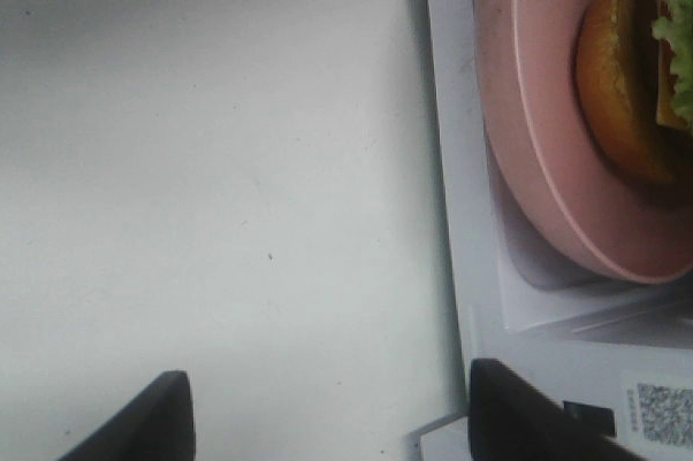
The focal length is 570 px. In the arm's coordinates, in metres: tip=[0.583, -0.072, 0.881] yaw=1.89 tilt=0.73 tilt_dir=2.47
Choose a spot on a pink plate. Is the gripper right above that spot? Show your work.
Pink plate: at (625, 238)
Going straight down, the gripper lands at: (135, 342)
Error right in the image ≈ 0.207 m
Error up in the image ≈ 0.041 m
Image right, in the arm's axes = (cos(yaw), sin(yaw)) = (cos(1.89), sin(1.89)) = (-0.314, 0.949)
Image up, in the arm's axes = (-sin(yaw), cos(yaw)) = (-0.949, -0.314)
Move = error right × image right + error up × image up = 0.207 × (-0.314, 0.949) + 0.041 × (-0.949, -0.314) = (-0.104, 0.184) m
Target = tip + move = (0.583, -0.072) + (-0.104, 0.184) = (0.479, 0.112) m
Distance to move = √((-0.104)² + 0.184²) = 0.211 m
Lined up (within 0.02 m)? 0.211 ≥ 0.02, so no
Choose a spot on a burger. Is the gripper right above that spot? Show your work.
Burger: at (636, 43)
Going straight down, the gripper lands at: (135, 342)
Error right in the image ≈ 0.213 m
Error up in the image ≈ 0.135 m
Image right, in the arm's axes = (cos(yaw), sin(yaw)) = (cos(1.89), sin(1.89)) = (-0.314, 0.949)
Image up, in the arm's axes = (-sin(yaw), cos(yaw)) = (-0.949, -0.314)
Move = error right × image right + error up × image up = 0.213 × (-0.314, 0.949) + 0.135 × (-0.949, -0.314) = (-0.195, 0.160) m
Target = tip + move = (0.583, -0.072) + (-0.195, 0.160) = (0.388, 0.088) m
Distance to move = √((-0.195)² + 0.160²) = 0.252 m
Lined up (within 0.02 m)? 0.252 ≥ 0.02, so no
